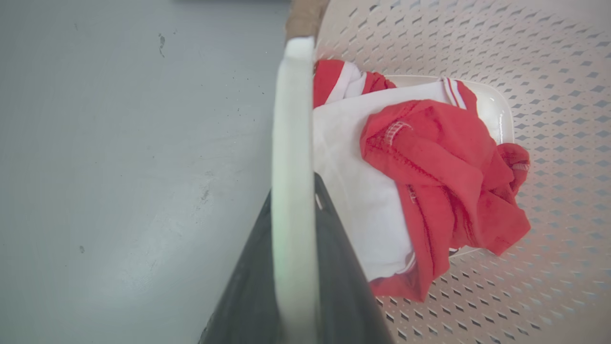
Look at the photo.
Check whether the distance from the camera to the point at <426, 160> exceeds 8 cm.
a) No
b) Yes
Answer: b)
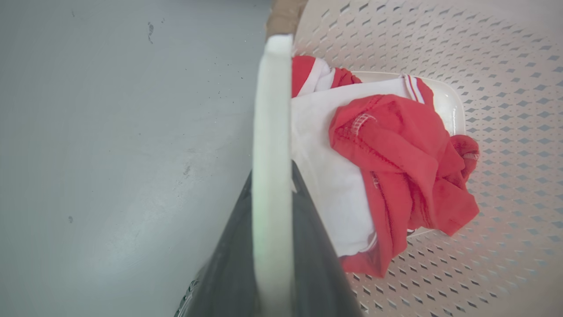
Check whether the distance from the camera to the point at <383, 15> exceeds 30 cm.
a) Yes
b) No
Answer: b)
